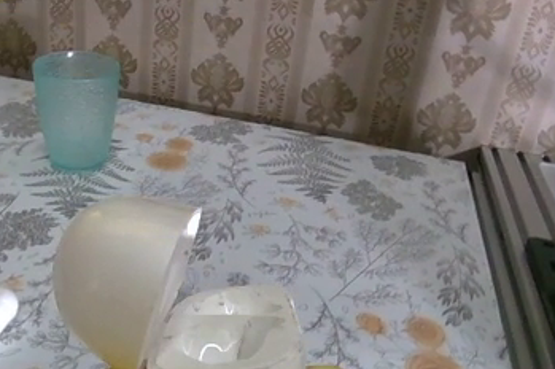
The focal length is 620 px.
Operator: Camera stays still; the teal cup moves. Right or left to be horizontally centred?
Robot: right
Operator: Robot gripper fingers open to 3.7cm: is the teal cup too wide to fit between them?
Robot: yes
